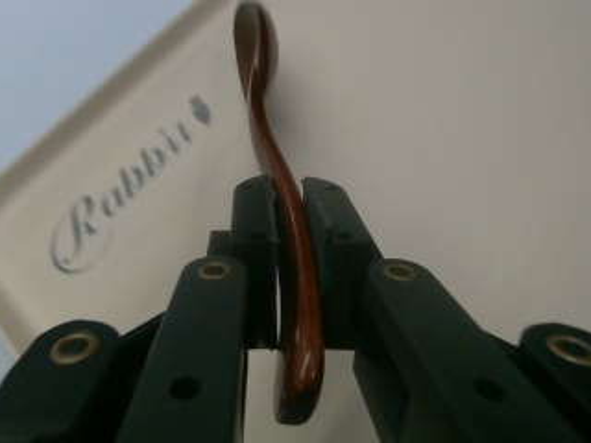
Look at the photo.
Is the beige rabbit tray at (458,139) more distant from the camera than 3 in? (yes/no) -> Yes
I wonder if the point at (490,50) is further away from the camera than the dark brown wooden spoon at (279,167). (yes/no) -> Yes
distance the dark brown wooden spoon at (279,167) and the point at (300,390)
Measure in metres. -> Around 0.065 m.
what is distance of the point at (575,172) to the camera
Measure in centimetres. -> Depth: 15.3 cm.
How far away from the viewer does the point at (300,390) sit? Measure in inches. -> Approximately 3.1 in.
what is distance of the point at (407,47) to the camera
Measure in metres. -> Its depth is about 0.191 m.
